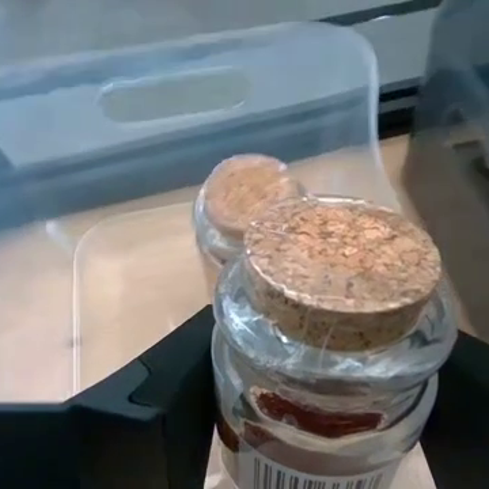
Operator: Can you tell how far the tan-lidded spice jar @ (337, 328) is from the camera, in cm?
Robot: Approximately 6.2 centimeters.
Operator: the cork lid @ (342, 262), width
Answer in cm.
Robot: Just about 2.9 centimeters.
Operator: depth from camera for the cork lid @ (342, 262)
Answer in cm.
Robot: Roughly 6.7 centimeters.
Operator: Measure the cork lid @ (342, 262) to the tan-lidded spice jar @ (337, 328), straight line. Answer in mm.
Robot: Somewhere around 11 millimeters.
